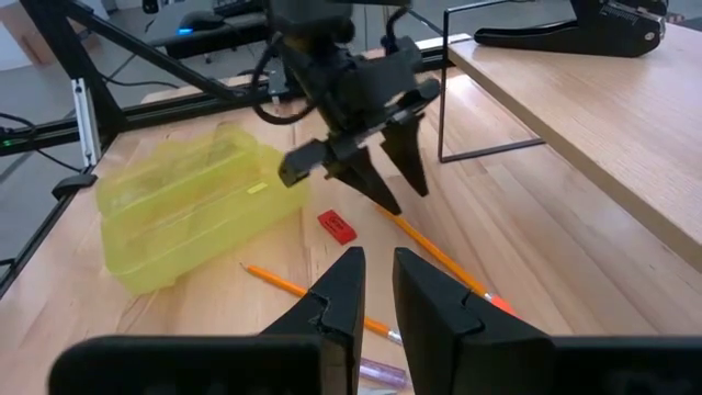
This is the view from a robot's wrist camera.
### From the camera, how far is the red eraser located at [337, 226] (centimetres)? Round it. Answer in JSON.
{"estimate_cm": 39}

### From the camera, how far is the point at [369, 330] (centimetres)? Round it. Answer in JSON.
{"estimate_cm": 29}

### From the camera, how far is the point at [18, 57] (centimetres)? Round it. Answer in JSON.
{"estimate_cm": 350}

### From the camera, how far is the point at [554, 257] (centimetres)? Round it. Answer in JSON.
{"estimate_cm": 32}

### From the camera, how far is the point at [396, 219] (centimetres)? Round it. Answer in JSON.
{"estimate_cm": 38}

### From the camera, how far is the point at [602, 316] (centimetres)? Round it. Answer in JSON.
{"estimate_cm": 27}

